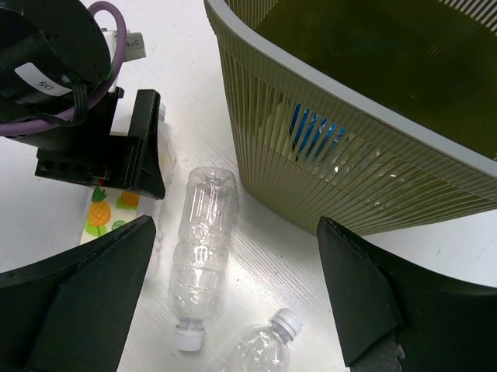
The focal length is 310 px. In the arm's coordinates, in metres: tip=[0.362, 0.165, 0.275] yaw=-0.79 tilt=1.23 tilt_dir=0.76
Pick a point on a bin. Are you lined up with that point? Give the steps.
Bin: pixel (363, 108)
Where the gripper would land, going straight down: (234, 269)
Gap right in the picture: about 0.051 m
Gap up in the picture: about 0.041 m
Picture right, in the arm's axes = (cos(yaw), sin(yaw)) = (cos(-0.79), sin(-0.79)) = (0.704, -0.710)
Picture up, in the arm's axes = (-sin(yaw), cos(yaw)) = (0.710, 0.704)
Move = gap right * picture right + gap up * picture up = 0.051 * (0.704, -0.710) + 0.041 * (0.710, 0.704) = (0.065, -0.007) m
New position = tip + move = (0.362, 0.165) + (0.065, -0.007) = (0.427, 0.158) m
Length of the move = sqrt(0.065^2 + (-0.007)^2) = 0.065 m
Lined up (within 0.02 m)? 0.065 >= 0.02, so no
